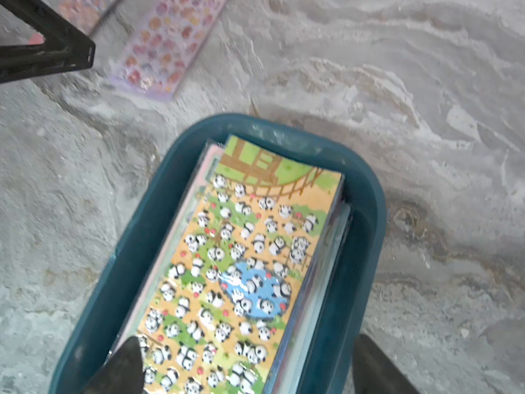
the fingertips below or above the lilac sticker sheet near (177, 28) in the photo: below
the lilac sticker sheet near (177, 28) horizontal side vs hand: left
